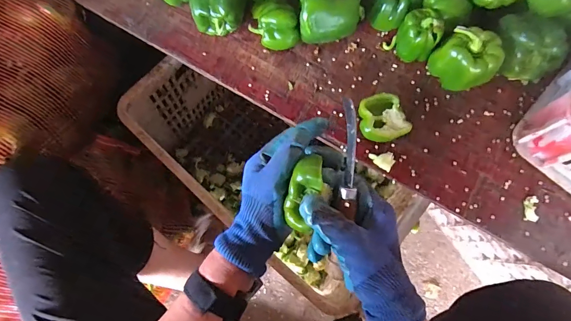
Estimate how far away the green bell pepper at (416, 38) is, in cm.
51.1
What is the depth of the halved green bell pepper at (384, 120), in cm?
50.8
